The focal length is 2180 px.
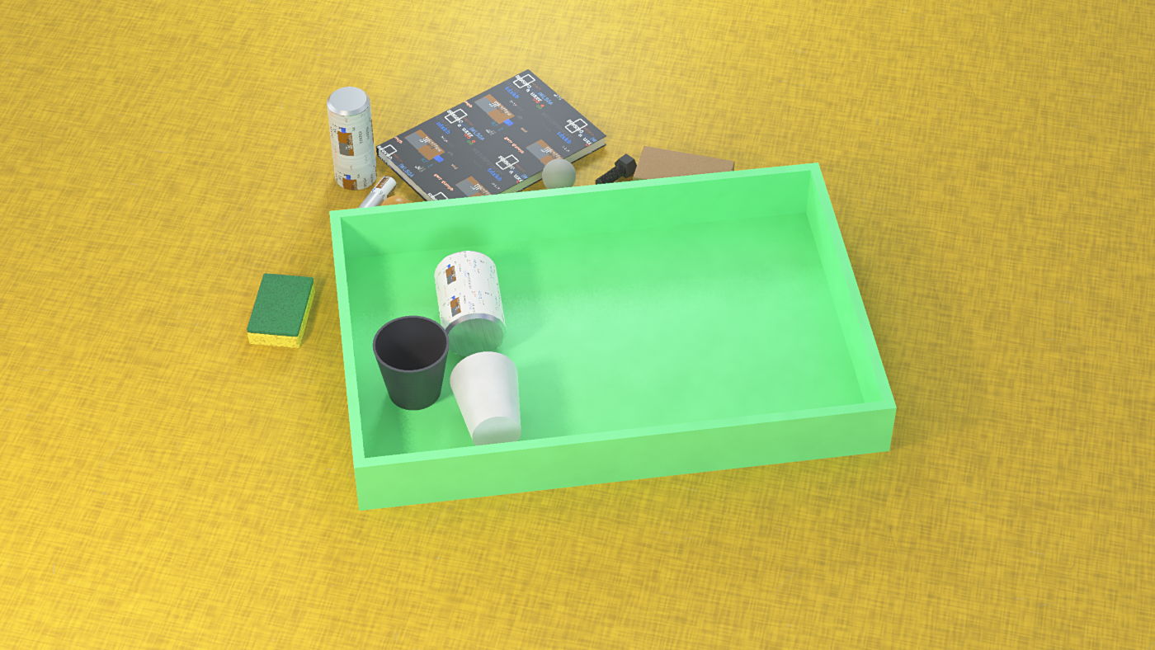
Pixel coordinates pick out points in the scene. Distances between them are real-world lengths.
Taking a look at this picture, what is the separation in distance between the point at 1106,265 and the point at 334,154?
0.96 m

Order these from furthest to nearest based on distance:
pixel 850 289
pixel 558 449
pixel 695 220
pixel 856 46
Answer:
pixel 856 46 → pixel 695 220 → pixel 850 289 → pixel 558 449

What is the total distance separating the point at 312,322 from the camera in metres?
2.60

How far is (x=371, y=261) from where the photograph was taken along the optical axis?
2.67m

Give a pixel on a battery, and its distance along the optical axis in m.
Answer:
(379, 192), 2.724 m

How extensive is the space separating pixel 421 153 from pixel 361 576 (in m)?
0.65

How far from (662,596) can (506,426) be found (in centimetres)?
25.8

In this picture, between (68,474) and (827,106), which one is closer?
(68,474)

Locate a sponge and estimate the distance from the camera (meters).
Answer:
[280, 310], 2.580 meters

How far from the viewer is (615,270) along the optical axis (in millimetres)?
2656

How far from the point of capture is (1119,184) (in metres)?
2.77

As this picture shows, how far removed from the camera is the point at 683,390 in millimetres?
2526

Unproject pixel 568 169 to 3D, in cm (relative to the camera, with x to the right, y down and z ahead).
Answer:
(-1.2, -19.4, 272.6)

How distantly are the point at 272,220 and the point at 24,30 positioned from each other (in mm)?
522

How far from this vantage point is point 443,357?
2452 mm

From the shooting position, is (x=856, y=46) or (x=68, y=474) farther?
(x=856, y=46)

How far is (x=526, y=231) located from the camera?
2.68 meters

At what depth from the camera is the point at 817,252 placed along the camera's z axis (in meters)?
2.68

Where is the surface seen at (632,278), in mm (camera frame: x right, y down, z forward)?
(67, -57, 2648)
